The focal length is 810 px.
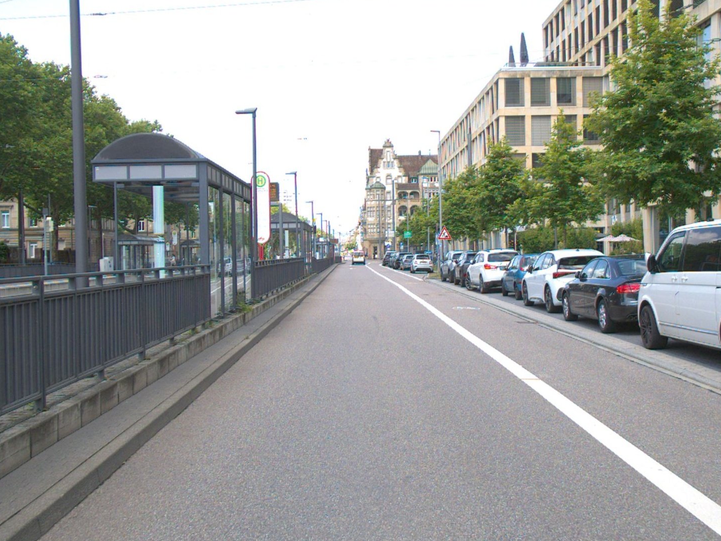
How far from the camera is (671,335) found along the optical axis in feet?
40.5

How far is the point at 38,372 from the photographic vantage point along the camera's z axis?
5.98 m

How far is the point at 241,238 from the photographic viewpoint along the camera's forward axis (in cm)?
1689

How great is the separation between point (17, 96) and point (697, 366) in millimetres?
43150

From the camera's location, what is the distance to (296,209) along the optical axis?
120 ft

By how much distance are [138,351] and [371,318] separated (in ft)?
35.9

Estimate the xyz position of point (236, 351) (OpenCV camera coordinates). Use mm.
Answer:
(-1818, 1127, 11891)

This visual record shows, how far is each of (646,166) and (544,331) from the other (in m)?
7.79

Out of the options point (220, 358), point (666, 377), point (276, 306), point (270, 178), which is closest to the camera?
point (666, 377)

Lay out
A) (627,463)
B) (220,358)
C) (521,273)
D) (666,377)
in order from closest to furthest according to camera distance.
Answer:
(627,463) < (666,377) < (220,358) < (521,273)

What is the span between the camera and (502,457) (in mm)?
6259

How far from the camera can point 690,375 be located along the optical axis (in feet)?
34.4

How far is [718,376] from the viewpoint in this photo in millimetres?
10168

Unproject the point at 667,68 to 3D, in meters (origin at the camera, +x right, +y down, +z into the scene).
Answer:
(8.64, -5.42, 22.49)

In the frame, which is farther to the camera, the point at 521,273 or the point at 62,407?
the point at 521,273

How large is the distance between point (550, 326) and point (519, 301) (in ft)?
24.7

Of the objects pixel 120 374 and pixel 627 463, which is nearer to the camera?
pixel 627 463

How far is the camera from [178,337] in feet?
34.5

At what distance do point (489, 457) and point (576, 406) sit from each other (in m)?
2.35

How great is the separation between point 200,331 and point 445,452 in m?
6.20

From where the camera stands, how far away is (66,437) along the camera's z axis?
6.08 metres

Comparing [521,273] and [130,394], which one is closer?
[130,394]

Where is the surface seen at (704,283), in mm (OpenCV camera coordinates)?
(4709, 171, 10997)
